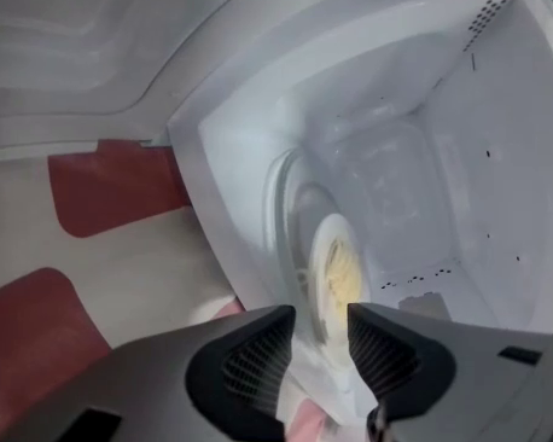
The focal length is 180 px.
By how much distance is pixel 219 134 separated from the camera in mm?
96

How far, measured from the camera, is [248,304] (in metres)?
0.112

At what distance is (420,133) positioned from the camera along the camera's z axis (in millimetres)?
231

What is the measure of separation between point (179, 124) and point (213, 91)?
0.028 metres

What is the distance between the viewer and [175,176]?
4.22 inches

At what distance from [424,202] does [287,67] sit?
1.048 ft

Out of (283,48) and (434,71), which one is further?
(434,71)

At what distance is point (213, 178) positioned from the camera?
93 mm

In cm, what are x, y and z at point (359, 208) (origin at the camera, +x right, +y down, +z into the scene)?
(15.2, -2.3, 31.2)

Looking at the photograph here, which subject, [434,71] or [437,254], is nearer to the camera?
[434,71]

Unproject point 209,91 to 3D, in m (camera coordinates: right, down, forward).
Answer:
(-0.033, -0.059, 0.073)

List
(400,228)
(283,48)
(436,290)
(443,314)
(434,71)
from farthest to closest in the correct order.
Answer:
1. (400,228)
2. (436,290)
3. (443,314)
4. (434,71)
5. (283,48)

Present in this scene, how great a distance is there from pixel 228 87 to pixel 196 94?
0.051 ft

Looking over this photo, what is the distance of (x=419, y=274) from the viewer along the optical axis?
0.268 m

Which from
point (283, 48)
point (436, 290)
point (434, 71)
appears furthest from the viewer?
point (436, 290)

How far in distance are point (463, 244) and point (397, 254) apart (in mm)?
121

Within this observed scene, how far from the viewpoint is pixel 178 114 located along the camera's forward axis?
3.31 inches

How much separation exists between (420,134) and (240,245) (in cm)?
33.2

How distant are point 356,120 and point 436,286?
0.307 metres

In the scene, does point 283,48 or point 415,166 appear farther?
point 415,166

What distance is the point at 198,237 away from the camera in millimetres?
113

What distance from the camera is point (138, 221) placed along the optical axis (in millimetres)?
86

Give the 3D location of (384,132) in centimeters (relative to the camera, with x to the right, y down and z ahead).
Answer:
(18.1, -15.5, 25.8)
